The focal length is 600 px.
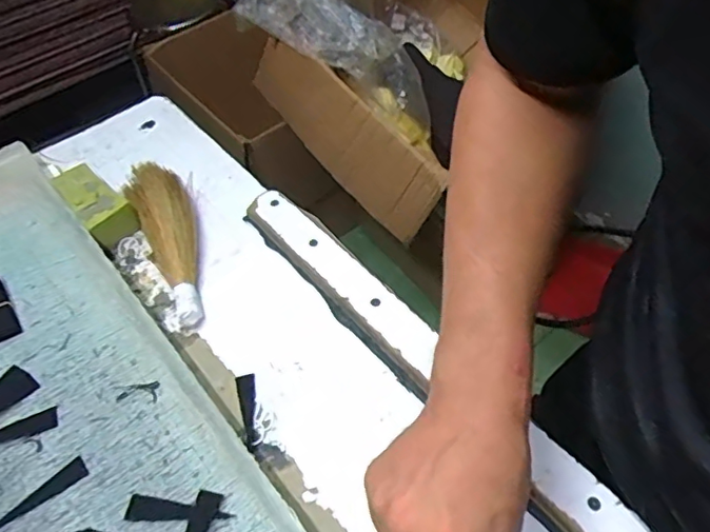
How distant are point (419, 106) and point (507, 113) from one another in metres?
0.947

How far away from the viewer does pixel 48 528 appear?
14.76 inches

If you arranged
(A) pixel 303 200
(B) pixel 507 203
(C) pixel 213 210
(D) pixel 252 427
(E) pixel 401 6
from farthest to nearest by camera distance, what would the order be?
(A) pixel 303 200 → (E) pixel 401 6 → (C) pixel 213 210 → (D) pixel 252 427 → (B) pixel 507 203

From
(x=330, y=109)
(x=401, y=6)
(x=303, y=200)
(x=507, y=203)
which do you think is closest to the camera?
(x=507, y=203)

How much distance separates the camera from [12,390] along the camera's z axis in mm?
440

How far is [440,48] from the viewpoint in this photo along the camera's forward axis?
1.487m

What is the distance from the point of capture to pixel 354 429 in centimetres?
43.6

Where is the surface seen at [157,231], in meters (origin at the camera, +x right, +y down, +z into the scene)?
(-0.178, -0.031, 0.544)

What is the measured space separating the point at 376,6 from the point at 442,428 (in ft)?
4.096

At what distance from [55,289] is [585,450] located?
43.2 centimetres

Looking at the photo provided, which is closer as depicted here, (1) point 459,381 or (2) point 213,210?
(1) point 459,381

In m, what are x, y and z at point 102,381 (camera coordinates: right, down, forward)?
(-0.183, 0.084, 0.440)

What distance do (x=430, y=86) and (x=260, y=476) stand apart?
3.548 feet

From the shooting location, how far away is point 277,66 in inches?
50.10

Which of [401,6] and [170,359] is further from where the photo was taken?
[401,6]

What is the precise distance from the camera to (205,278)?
538 millimetres

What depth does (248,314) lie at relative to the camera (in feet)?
1.674

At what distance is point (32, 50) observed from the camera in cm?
197.8

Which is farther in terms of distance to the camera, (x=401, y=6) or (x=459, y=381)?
(x=401, y=6)

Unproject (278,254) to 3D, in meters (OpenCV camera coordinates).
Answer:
(-0.069, -0.011, 0.548)

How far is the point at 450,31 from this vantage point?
5.168 feet

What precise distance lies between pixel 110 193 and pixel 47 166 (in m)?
0.116

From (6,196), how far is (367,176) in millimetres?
728
